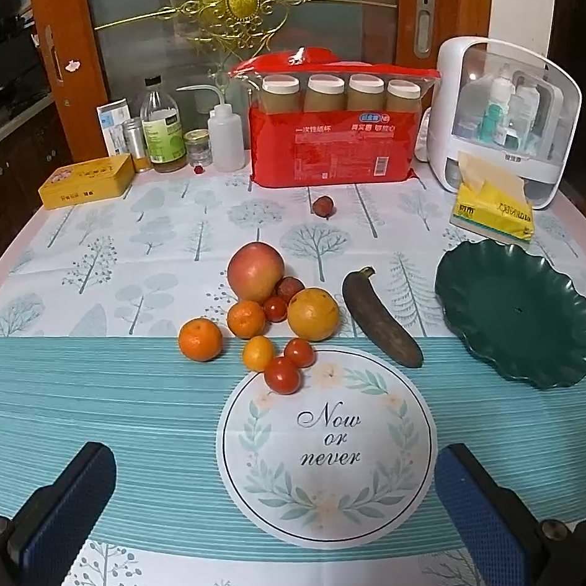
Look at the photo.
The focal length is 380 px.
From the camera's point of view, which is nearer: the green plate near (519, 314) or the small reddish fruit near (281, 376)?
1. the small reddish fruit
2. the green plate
1
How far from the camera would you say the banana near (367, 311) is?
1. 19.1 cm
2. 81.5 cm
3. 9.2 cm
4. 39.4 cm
4
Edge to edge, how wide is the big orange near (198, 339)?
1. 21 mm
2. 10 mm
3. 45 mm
3
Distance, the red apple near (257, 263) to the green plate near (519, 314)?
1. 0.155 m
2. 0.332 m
2
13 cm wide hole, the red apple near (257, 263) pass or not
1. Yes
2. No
1
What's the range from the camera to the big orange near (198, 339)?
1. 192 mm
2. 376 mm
2
